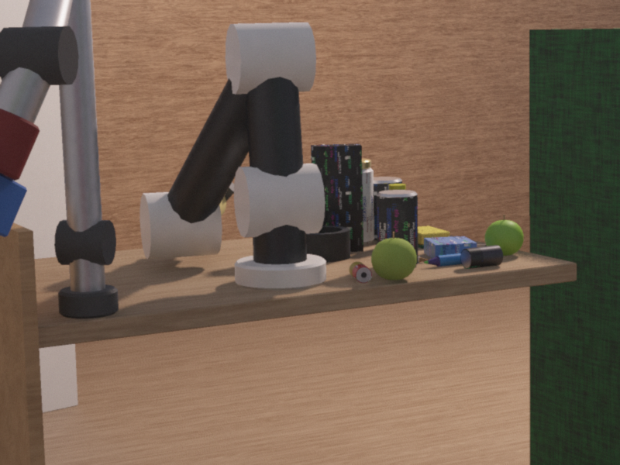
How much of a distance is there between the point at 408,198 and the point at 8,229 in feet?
2.881

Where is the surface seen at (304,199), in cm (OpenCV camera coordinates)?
(-0.8, -5.0, 212.8)

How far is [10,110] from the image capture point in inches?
58.09

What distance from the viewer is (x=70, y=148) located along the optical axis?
192.6 centimetres

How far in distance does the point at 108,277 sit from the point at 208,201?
0.203m

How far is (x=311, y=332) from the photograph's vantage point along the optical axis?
516.8 cm

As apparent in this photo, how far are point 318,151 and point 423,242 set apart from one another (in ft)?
0.811

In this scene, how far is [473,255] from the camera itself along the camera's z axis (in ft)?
7.401

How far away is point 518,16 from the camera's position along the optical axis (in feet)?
20.974

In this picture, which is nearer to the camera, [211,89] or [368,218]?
[368,218]

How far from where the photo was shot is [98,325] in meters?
1.942

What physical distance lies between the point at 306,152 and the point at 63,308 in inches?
147.59

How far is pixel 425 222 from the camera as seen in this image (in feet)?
20.128

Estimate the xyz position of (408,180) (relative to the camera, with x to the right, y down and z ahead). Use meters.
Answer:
(0.422, -0.224, 6.047)

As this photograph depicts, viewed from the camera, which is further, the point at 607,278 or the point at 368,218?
the point at 607,278

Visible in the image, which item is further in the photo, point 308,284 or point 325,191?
point 325,191

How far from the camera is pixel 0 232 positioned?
1.520m
